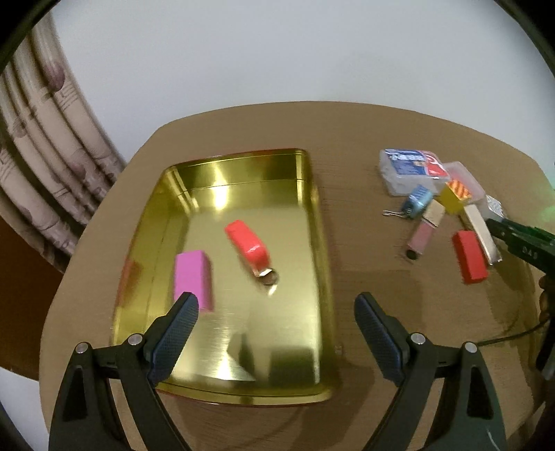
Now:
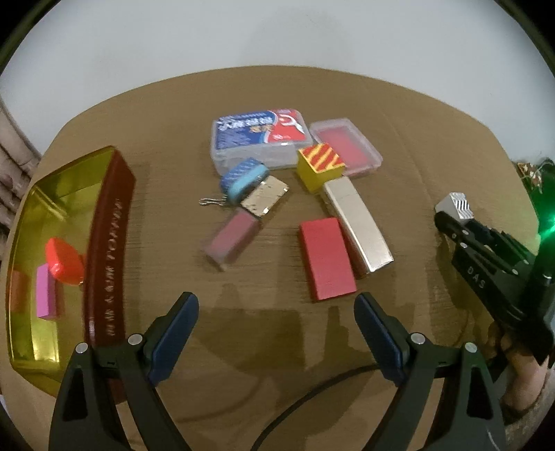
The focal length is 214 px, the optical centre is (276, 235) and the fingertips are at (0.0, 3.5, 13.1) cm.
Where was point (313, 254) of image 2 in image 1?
[467, 252]
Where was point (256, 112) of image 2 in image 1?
[408, 149]
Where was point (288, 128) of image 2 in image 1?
[435, 166]
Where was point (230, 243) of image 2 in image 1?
[424, 243]
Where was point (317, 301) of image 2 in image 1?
[470, 282]
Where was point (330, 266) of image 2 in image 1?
[475, 261]
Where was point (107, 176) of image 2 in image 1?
[312, 175]
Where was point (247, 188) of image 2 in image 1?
[425, 206]
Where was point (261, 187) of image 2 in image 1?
[431, 206]
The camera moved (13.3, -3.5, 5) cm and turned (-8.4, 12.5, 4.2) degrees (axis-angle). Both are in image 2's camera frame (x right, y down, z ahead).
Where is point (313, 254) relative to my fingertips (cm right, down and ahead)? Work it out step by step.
Match in image 1: (467, 252)
Lens distortion: too large to triangulate
Depth ≈ 14.4 cm
Right of the camera = (x − centre x) × depth / focal length = (313 − 276) × 14.4 / 214 = 2.5 cm
Down from the camera = (y − centre y) × depth / focal length = (254 − 235) × 14.4 / 214 = 1.3 cm
From the fingertips = (right, down, depth) − fingertips = (2.5, 1.3, 14.4) − (0.0, 3.5, 13.1) = (2.5, -2.2, 1.3) cm
Would closing now pinch that exact spot? no
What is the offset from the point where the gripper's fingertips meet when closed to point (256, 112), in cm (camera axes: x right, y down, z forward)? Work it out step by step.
Match in image 1: (408, 149)
Lens distortion: too large to triangulate
Depth ≈ 18.2 cm
Right of the camera ≈ -1.9 cm
Down from the camera ≈ -11.9 cm
From the fingertips = (right, down, depth) − fingertips = (-1.9, -11.9, 18.2) − (0.0, 3.5, 13.1) = (-1.9, -15.4, 5.1) cm
Would closing now pinch that exact spot? no
